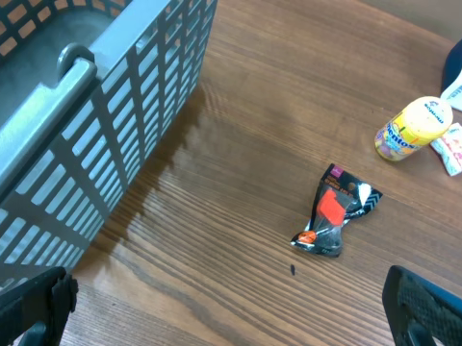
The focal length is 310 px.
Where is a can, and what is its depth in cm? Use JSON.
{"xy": [419, 125], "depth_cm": 39.9}
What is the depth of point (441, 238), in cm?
43.7
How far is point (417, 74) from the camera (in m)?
0.557
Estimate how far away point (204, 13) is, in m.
0.291
